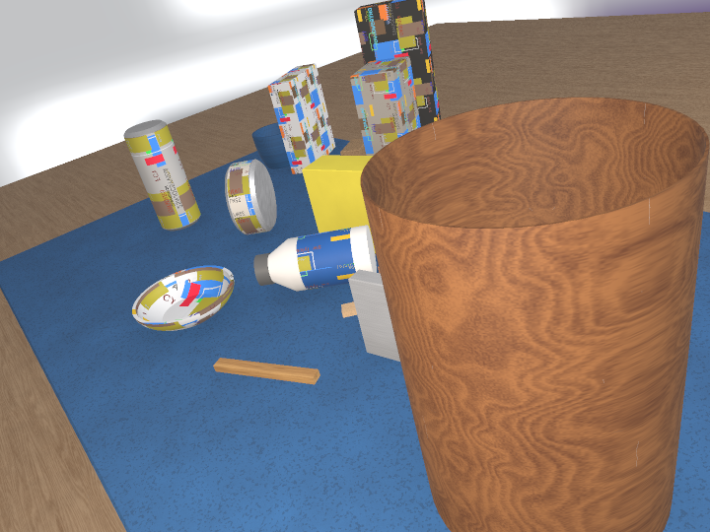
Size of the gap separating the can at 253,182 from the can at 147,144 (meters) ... 0.083
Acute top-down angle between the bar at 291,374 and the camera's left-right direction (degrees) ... 23
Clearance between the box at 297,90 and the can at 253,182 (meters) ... 0.123
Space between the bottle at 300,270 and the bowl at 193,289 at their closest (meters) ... 0.022
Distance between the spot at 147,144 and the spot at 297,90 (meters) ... 0.218
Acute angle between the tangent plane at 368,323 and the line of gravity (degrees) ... 0
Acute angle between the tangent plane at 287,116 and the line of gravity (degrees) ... 0
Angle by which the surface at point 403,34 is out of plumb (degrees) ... 0
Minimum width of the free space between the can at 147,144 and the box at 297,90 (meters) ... 0.148
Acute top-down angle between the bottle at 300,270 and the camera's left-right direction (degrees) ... 2
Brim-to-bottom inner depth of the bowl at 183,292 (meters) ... 0.020
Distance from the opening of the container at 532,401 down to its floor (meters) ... 0.192
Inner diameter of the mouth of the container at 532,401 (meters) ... 0.131
